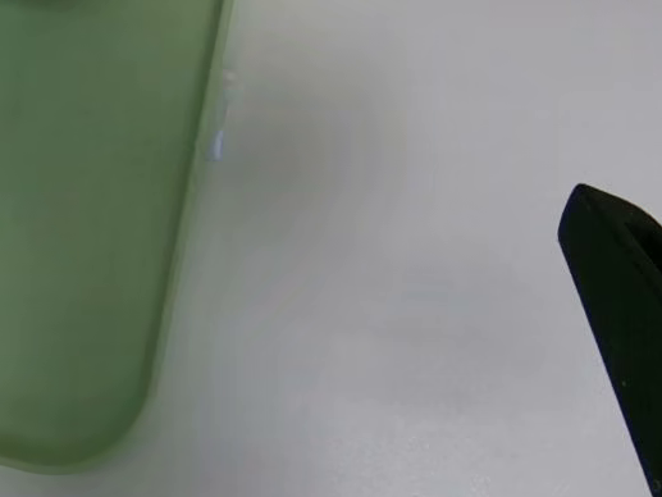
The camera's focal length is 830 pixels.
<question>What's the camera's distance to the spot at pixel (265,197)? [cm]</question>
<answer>27.2 cm</answer>
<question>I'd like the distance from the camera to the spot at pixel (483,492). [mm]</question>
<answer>273 mm</answer>
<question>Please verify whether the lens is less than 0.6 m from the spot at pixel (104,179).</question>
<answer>yes</answer>
